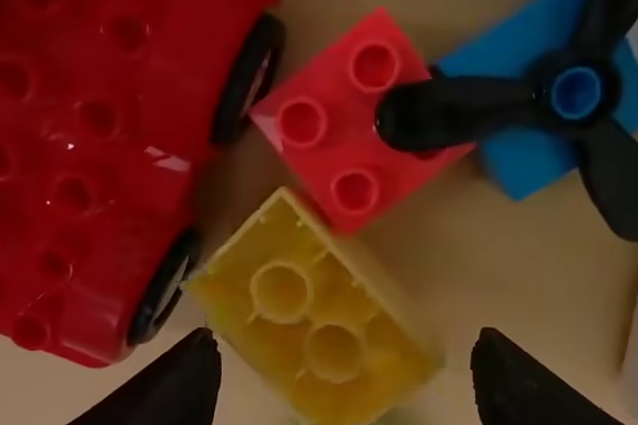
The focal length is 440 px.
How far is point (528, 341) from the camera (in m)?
0.119
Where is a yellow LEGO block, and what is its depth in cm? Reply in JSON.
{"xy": [346, 307], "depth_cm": 8.4}
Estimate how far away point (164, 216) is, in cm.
8.8
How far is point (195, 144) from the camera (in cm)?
8.3
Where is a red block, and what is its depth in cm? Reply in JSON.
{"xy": [112, 28], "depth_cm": 7.6}
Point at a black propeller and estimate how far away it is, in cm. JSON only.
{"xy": [568, 94], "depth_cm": 8.2}
